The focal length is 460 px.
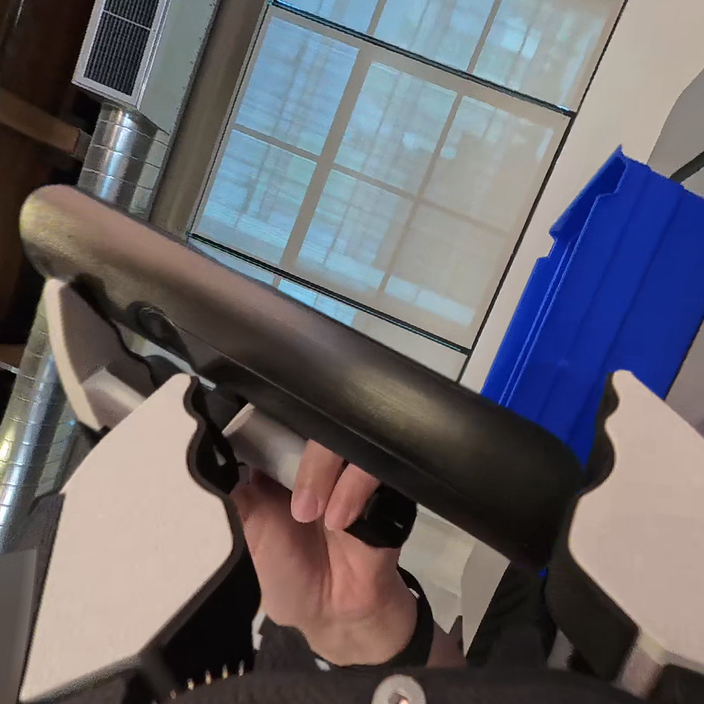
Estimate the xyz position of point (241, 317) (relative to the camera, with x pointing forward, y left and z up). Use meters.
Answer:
(0.120, 0.026, 0.007)

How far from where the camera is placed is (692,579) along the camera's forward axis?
0.059m

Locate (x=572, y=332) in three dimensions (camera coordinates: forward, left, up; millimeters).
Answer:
(299, -154, 12)

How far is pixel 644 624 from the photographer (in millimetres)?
54

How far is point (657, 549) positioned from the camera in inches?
2.52

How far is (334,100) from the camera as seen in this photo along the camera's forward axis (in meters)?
3.072

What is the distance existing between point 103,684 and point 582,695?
0.057 metres

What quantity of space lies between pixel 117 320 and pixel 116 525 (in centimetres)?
8.8

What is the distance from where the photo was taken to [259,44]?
3.173 metres

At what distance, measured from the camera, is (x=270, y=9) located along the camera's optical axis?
315.4 centimetres

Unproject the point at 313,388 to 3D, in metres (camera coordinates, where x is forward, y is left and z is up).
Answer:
(0.110, 0.008, -0.010)

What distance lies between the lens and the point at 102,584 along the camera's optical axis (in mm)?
70

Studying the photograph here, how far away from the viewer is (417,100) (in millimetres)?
2947

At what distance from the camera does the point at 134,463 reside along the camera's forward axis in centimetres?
9.4
